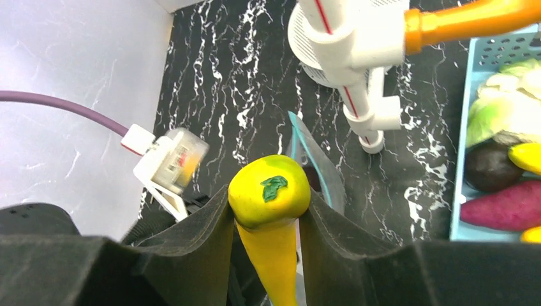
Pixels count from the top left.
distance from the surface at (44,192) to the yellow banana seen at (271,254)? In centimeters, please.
54.9
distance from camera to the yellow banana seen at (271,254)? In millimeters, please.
153
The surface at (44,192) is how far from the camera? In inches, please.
20.0
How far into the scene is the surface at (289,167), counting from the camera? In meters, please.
0.114
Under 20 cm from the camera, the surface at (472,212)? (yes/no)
No.
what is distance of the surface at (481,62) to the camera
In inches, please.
15.3
